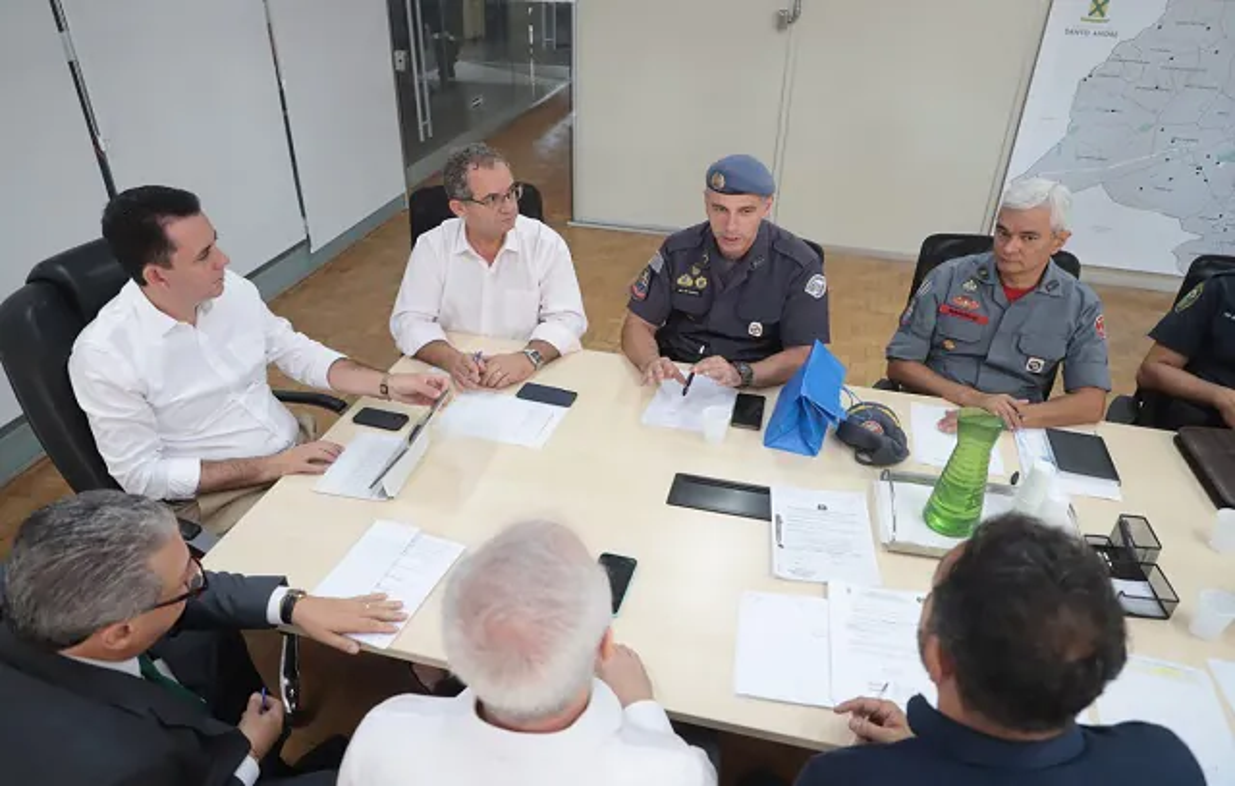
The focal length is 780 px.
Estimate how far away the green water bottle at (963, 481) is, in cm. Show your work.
Edges: (988, 411), (944, 535)
Real span across the line of sight: about 26.5 cm
Span in pixels = sqrt((988 - 944)^2 + (535 - 411)^2) = 132 px
Distance from the camera = focal length * real span / span in pixels = 780 * 26.5 / 132 = 156.6 cm
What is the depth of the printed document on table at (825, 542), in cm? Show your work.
Edges: (770, 538), (873, 538)
Real span across the line of sight: about 21.3 cm
Span in pixels = 873 - 770 = 103 px
Distance from the camera = focal length * real span / span in pixels = 780 * 21.3 / 103 = 161.3 cm
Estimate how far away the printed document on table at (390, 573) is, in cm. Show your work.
Edges: (434, 535), (353, 638)
Real span across the line of sight: about 25.9 cm
Span in pixels = sqrt((434 - 353)^2 + (638 - 535)^2) = 131 px
Distance from the camera = focal length * real span / span in pixels = 780 * 25.9 / 131 = 154.2 cm
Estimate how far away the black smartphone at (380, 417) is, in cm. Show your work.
Edges: (354, 414), (406, 423)
Real span across the line of sight: about 13.5 cm
Span in pixels = sqrt((406 - 354)^2 + (423 - 414)^2) = 53 px
Distance from the camera = focal length * real span / span in pixels = 780 * 13.5 / 53 = 198.7 cm
